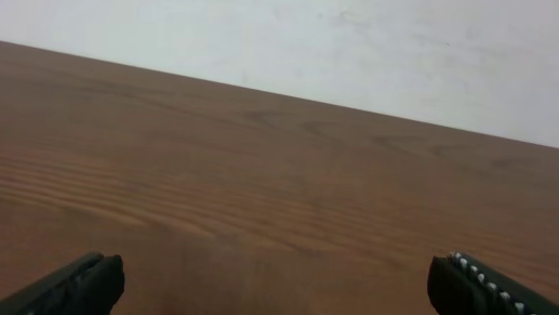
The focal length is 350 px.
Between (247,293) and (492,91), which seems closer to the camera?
(247,293)

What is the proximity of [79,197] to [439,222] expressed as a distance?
1.245ft

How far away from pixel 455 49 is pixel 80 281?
62.2 centimetres

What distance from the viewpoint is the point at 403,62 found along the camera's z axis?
0.580 meters

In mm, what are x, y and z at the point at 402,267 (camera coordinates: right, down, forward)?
(116, 103, 332)

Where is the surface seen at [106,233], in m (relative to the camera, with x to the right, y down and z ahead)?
(-0.148, 0.065, 0.302)

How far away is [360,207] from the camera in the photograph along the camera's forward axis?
15.62 inches

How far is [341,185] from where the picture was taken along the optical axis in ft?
1.390

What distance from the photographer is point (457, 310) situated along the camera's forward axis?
0.092m

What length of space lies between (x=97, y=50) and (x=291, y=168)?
0.414 metres

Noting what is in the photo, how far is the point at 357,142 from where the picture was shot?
52.5 cm

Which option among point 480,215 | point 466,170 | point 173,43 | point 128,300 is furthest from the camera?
point 173,43

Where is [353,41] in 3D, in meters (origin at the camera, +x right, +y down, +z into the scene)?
(0.120, -0.189, 0.567)

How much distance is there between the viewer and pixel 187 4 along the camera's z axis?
0.549 meters

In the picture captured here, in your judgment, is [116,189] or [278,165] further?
[278,165]

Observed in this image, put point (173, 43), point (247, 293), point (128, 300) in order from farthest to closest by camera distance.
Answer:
point (173, 43) → point (247, 293) → point (128, 300)

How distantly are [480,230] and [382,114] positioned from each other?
0.929 ft

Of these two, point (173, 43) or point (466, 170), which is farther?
point (173, 43)

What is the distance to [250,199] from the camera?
0.373 m

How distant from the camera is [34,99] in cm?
46.1

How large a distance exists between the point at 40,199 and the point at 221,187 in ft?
0.549

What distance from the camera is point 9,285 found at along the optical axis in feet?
0.813
